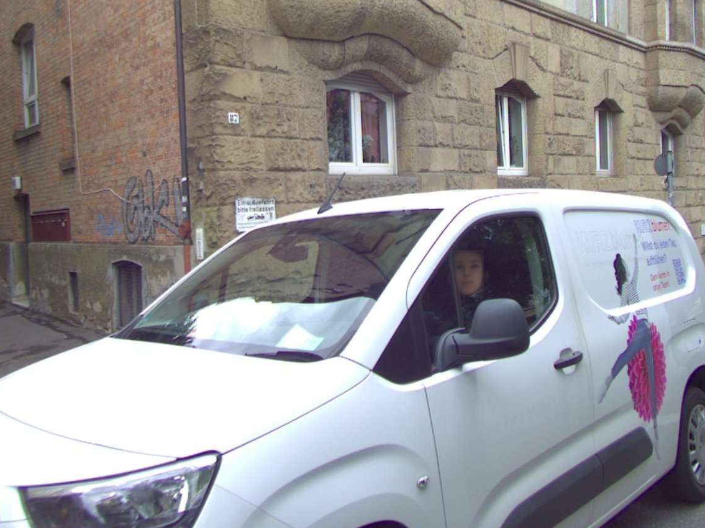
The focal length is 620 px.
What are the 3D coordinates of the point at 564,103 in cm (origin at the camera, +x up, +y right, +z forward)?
(311, 424, 1270)

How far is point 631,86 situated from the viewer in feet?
49.8

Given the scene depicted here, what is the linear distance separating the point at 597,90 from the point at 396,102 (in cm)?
661

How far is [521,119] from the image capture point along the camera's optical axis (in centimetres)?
1239

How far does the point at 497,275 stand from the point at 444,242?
872 millimetres

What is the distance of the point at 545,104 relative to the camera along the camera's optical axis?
12206mm

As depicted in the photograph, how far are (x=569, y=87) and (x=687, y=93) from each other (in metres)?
5.47

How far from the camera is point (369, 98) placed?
9.55 m

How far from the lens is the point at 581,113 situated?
43.6 ft

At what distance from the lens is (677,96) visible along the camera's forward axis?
16287 millimetres

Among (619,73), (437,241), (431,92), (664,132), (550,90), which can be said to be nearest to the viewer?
(437,241)

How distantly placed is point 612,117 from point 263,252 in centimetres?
1384

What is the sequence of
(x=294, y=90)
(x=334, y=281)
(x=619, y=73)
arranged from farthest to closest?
(x=619, y=73) > (x=294, y=90) > (x=334, y=281)

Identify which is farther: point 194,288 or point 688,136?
point 688,136

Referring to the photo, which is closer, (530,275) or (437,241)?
(437,241)

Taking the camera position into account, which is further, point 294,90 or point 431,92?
point 431,92

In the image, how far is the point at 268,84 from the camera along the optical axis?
7.26 metres

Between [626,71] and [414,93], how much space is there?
7.99 meters

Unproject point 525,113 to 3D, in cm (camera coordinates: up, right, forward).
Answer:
(284, 334, 1225)

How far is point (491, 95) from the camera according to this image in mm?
10827

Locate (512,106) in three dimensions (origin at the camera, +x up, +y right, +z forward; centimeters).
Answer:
(306, 318, 1257)

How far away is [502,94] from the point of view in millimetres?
12113

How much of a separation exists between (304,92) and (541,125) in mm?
6236
